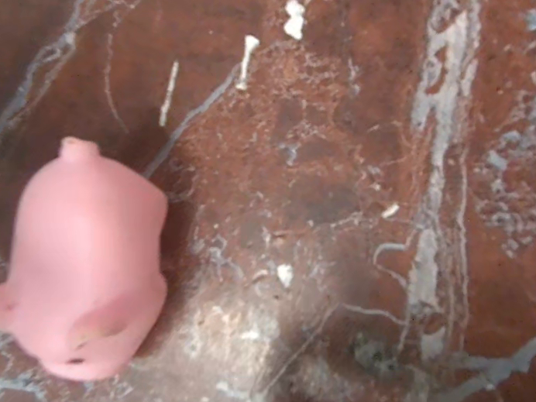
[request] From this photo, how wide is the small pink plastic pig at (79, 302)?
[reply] approx. 0.035 m
